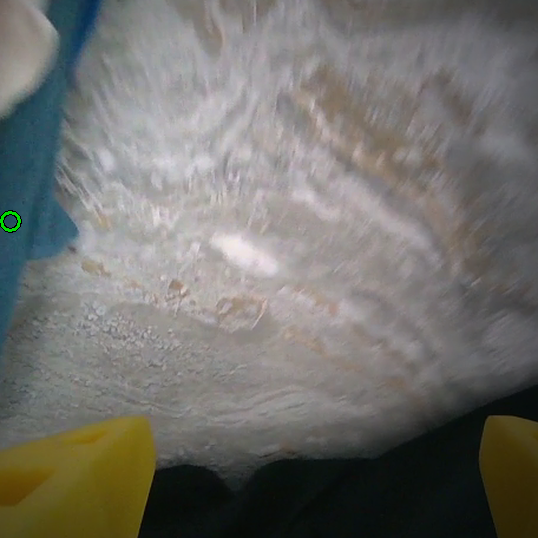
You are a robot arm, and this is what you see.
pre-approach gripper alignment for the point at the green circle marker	0.100 meters left, then 0.021 meters up
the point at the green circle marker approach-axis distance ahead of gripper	0.072 meters
